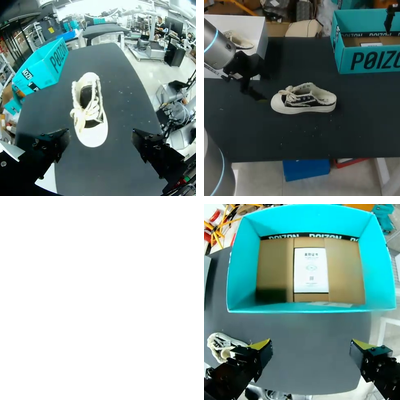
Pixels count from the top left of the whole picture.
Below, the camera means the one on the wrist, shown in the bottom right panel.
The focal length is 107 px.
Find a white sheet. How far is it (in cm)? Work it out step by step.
Position in the image: (311, 270)
Edge pixels: (294, 270), (327, 269)
Apparent size = √((327 - 294)² + (270 - 269)²) = 33 px
True size ≈ 11.0 cm
Distance from the camera = focal length · true size / apparent size = 107 · 11.0 / 33 = 35.7 cm
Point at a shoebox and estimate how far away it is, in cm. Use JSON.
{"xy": [241, 261], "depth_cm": 23.5}
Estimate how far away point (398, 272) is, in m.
0.979
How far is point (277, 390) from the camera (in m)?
0.353
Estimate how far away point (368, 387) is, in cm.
112.2
